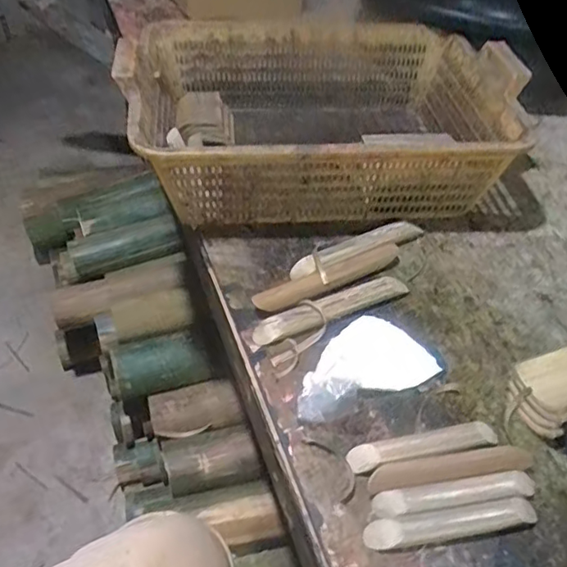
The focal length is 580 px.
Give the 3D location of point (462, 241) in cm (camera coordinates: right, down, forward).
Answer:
(18.8, -4.4, 60.6)

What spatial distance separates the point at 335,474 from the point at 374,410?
63mm

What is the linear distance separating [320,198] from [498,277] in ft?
0.636

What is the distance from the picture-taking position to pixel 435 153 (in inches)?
21.18

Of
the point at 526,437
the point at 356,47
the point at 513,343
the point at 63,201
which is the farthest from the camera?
the point at 63,201

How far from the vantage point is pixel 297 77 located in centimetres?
75.1

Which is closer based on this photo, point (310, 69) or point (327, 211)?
point (327, 211)

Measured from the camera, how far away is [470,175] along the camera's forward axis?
0.566 m

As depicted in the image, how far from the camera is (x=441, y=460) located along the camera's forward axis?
1.345ft

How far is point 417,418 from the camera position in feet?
1.493

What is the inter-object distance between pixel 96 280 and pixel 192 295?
0.800 feet

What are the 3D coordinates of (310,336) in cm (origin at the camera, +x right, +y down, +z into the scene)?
(2.3, 4.5, 49.3)

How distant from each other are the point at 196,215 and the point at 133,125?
105 mm

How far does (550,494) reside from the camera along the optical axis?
41.3cm

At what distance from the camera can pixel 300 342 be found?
0.490 m

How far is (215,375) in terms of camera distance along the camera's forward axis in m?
0.818

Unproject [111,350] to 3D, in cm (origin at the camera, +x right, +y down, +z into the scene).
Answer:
(-25.8, 10.0, 86.2)

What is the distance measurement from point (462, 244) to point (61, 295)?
77.1cm

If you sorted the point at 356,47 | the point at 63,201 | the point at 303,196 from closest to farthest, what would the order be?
the point at 303,196 < the point at 356,47 < the point at 63,201

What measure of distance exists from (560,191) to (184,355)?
532 millimetres

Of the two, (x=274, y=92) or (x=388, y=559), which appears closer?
(x=388, y=559)

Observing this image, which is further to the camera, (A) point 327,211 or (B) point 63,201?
(B) point 63,201

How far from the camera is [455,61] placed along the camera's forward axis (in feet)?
2.305
